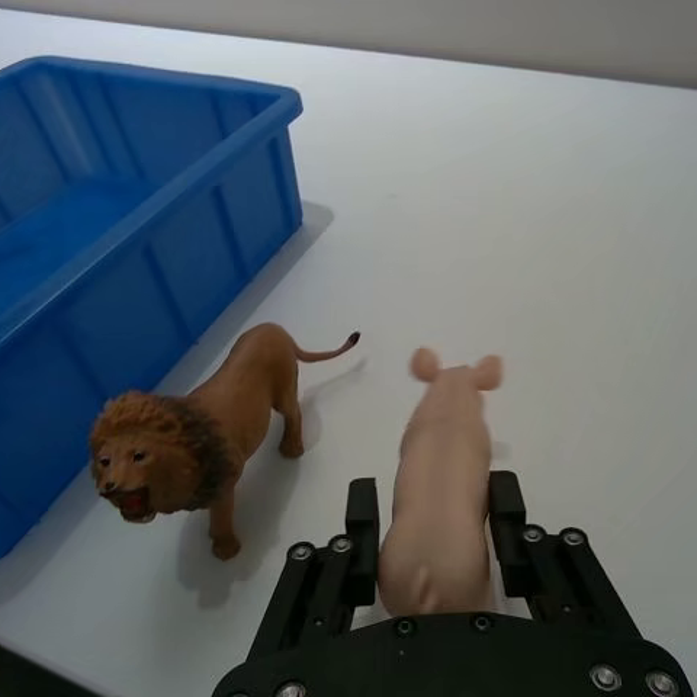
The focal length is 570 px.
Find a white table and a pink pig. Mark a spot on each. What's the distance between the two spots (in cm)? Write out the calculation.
White table: at (651, 219), depth ≈ 32.6 cm
Pink pig: at (442, 465), depth ≈ 16.3 cm
Difference in the image plane ≈ 16.6 cm
Depth difference = 32.6 - 16.3 = 16.3 cm
Distance = √(difference in the image plane² + depth difference²) = √(16.6² + 16.3²) = 23.3 cm
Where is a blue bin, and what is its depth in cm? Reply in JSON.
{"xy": [172, 95], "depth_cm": 30.7}
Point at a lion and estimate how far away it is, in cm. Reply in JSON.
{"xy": [208, 429], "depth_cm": 16.0}
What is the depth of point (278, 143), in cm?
28.0
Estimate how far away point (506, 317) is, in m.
0.27
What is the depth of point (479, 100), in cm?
44.1
